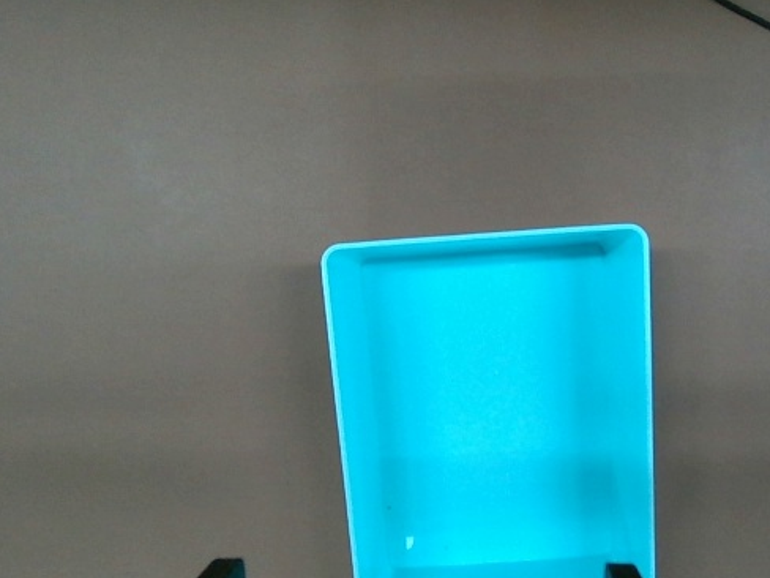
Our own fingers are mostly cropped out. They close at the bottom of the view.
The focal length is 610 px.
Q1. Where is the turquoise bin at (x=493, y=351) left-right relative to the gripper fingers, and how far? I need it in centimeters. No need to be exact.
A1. Right 3 centimeters.

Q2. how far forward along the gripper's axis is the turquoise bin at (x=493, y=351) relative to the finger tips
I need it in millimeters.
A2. 399 millimeters.

